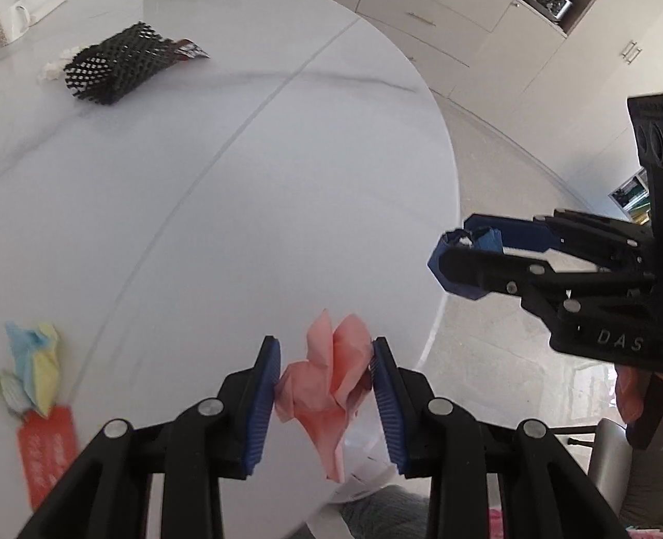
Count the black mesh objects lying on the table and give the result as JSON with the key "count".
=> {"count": 1}
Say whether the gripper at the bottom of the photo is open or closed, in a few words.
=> Partly open, around an object
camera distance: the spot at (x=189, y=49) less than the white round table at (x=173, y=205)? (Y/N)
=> N
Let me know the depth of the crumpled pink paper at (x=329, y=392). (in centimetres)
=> 10.4cm
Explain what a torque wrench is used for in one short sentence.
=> A torque wrench is used to tighten a bolt or nut to a set torque.
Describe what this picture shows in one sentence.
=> A black gripper holds a crumpled pink piece of material over a white table with a few scraps on it, while another gripper is visible at the right.
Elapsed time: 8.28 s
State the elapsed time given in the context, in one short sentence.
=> The elapsed time is 8.28 s.
